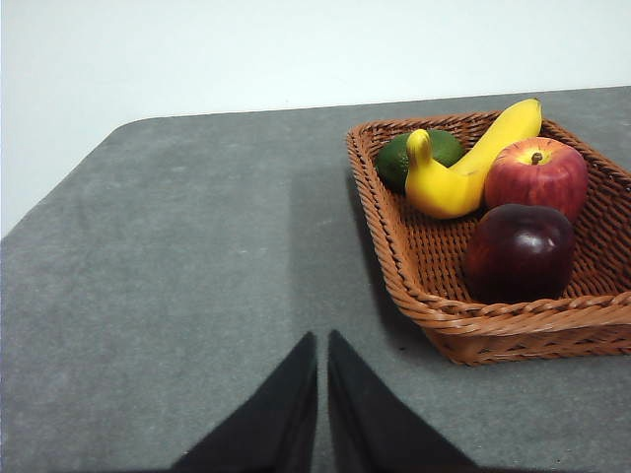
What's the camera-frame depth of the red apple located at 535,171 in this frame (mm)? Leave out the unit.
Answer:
310
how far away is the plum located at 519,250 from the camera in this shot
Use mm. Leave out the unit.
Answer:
253
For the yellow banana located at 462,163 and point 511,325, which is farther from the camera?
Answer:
yellow banana located at 462,163
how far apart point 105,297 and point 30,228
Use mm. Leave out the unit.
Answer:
157
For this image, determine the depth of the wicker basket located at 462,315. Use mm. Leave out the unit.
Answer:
213
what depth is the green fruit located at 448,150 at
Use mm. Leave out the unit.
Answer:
395
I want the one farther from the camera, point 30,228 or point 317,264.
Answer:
point 30,228
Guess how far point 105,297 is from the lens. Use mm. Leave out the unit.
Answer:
331
